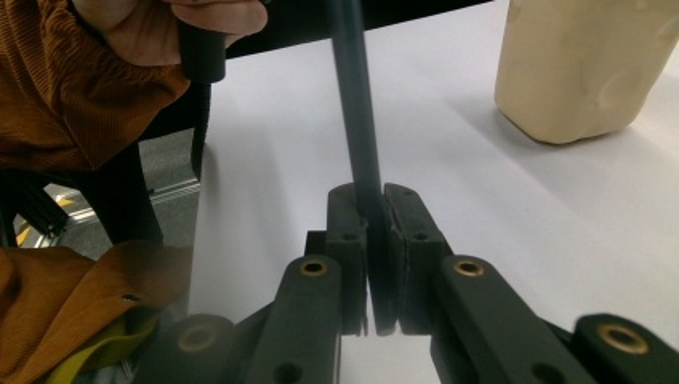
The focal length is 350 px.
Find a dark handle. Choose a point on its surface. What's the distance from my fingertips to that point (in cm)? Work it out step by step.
Where the fingertips would meet: pixel (366, 211), depth ≈ 11.2 cm
Dark handle: pixel (200, 42), depth ≈ 18.1 cm
Forward = object depth - fingertip depth = 18.1 - 11.2 = 6.9 cm
Right of the fingertips ≈ -8.1 cm
Down from the fingertips ≈ -8.5 cm
Straight-line distance = √(forward² + right² + down²) = √(6.9² + (-8.1)² + (-8.5)²) = 13.6 cm
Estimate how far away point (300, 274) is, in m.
0.07
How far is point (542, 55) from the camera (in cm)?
23.0
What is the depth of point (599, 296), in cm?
17.5
